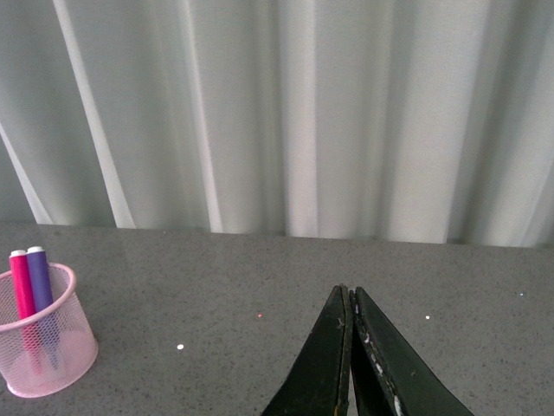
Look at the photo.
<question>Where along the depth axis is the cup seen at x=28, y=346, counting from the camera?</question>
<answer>36.7 cm</answer>
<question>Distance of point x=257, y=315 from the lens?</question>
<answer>47.8 cm</answer>
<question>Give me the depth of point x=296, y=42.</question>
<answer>48.7 cm</answer>
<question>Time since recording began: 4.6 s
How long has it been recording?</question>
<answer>It has been recording for 4.6 s.</answer>
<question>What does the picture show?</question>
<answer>A pink mesh cup holding a pink and a purple marker stands on a speckled dark grey surface in front of a pale curtain, with black gripper fingers at the bottom edge.</answer>
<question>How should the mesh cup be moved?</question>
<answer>Gently, keeping it upright.</answer>
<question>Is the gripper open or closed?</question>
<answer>Closed, fingertips together.</answer>
